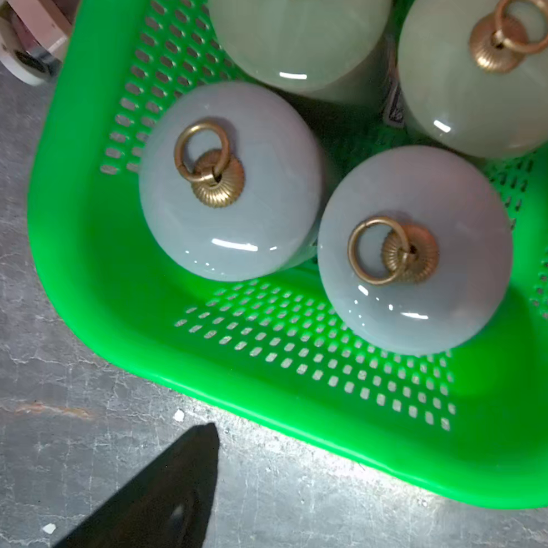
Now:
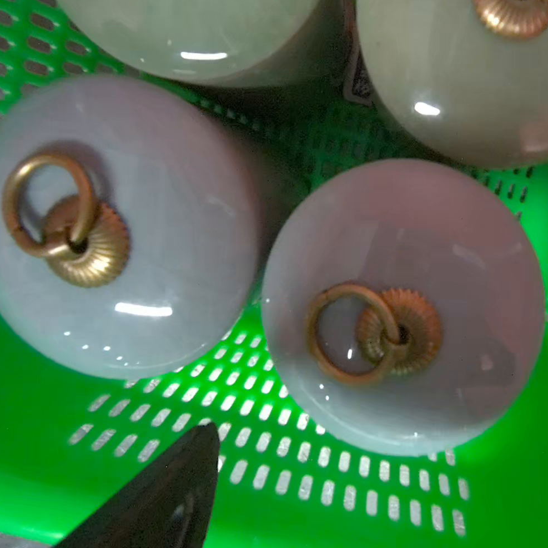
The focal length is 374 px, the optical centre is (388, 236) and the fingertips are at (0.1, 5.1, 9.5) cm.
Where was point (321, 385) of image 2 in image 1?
[352, 290]
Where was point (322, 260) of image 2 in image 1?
[363, 204]
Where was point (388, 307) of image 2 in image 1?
[405, 232]
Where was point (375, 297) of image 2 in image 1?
[397, 225]
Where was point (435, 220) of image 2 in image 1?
[440, 184]
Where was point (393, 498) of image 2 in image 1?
[397, 401]
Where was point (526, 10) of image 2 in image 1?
[502, 56]
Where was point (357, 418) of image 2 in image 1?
[375, 317]
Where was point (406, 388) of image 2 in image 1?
[411, 293]
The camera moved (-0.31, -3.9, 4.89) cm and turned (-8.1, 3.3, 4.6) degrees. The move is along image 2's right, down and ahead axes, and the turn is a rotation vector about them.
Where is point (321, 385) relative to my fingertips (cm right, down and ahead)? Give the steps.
In image 1: (352, 290)
Lens distortion: small
With the camera's turn undone = (352, 290) rotated by (8.1, -3.3, -4.6) degrees = (333, 241)
Shift in y = 241 - 385 = -144 px
Pixels from centre = 241 - 236 = 5 px
Depth = (focal length * move down - pixels from centre * move ahead) / shift = (374 * (-3.9) - 5 * 4.89) / (-144) = (-1458.6 - 24.45) / (-144) = -1483.05 / (-144) = 10.3 cm
Right of the camera ~ -1.9 cm
Down from the camera ~ 3.8 cm
Offset = (right, down, depth) - fingertips = (-1.9, 3.8, 10.3) - (0.1, 5.1, 9.5) = (-2.0, -1.3, 0.8) cm
If I closed now, would that point be between the fingertips? maybe
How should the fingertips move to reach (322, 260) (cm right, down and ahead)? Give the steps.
In image 1: (363, 204)
Lens distortion: small
With the camera's turn undone = (363, 204) rotated by (8.1, -3.3, -4.6) degrees = (336, 152)
Shift in y = 152 - 260 = -108 px
Pixels from centre = 152 - 236 = -84 px
Depth = (focal length * move down - pixels from centre * move ahead) / shift = (374 * (-3.9) - (-84) * 4.89) / (-108) = (-1458.6 - (-410.76)) / (-108) = -1047.84 / (-108) = 9.7 cm
Right of the camera = (x - centre x) * depth / focal length = (322 - 388) * 9.7 / 374 = -1.7 cm
Down from the camera = (y - centre y) * depth / focal length = (260 - 236) * 9.7 / 374 = 0.6 cm
Offset = (right, down, depth) - fingertips = (-1.7, 0.6, 9.7) - (0.1, 5.1, 9.5) = (-1.8, -4.5, 0.2) cm
If I closed now, would that point be between the fingertips? no
